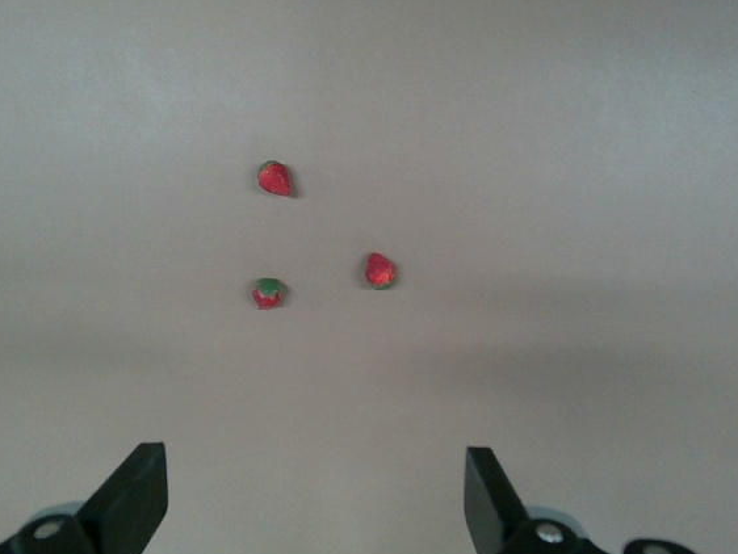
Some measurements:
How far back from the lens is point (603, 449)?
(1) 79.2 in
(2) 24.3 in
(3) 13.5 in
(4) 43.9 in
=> (2) 24.3 in
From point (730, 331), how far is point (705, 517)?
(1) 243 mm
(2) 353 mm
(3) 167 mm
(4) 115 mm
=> (1) 243 mm
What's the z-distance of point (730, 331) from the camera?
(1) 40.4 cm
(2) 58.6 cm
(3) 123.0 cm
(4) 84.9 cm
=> (2) 58.6 cm
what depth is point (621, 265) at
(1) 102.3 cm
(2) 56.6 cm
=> (2) 56.6 cm
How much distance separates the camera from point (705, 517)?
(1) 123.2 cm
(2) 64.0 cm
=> (2) 64.0 cm
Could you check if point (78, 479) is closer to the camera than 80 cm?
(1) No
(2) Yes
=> (2) Yes
